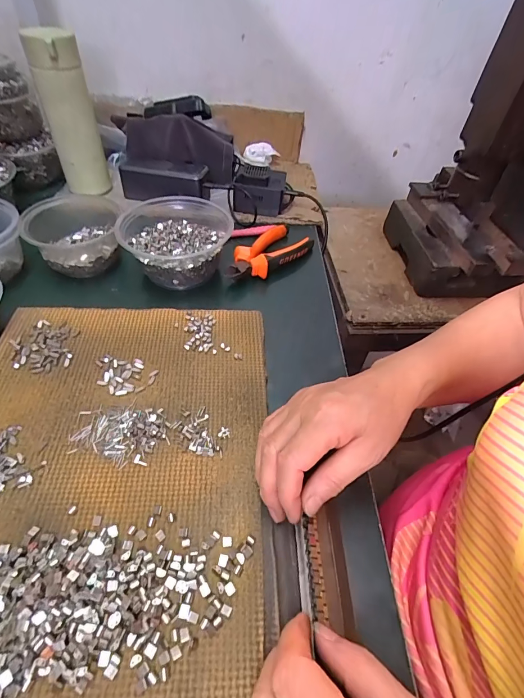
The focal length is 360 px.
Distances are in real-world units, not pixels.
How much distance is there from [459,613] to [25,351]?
1.353 feet

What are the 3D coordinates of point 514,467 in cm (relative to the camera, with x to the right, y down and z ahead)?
(13.7, 6.4, 19.4)

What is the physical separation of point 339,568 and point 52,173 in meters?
0.662

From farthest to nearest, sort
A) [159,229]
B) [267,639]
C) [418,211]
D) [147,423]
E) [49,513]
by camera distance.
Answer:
[418,211] → [159,229] → [147,423] → [49,513] → [267,639]

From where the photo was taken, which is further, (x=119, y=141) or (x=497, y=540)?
(x=119, y=141)

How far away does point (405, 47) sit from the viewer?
1.713 ft

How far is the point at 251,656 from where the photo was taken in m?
0.213

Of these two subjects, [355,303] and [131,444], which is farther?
[355,303]

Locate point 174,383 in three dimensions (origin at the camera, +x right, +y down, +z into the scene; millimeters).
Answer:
(-84, 33, 342)

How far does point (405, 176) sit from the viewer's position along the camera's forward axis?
74.8cm

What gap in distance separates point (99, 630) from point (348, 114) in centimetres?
77.2

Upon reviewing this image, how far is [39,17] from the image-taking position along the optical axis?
49.1 centimetres

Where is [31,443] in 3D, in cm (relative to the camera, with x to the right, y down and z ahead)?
(-18.9, 7.7, 29.3)

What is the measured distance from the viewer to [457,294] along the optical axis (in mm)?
494

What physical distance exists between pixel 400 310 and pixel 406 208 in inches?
7.61

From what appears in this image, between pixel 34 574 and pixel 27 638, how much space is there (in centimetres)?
3.4

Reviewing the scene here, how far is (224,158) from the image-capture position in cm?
58.4

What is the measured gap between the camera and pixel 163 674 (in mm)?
205

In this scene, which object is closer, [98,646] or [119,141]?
[98,646]

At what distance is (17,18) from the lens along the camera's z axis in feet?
1.578

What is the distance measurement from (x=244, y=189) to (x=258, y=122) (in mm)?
202

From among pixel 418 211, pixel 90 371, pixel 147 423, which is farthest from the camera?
pixel 418 211

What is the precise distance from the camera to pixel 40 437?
29.8 cm
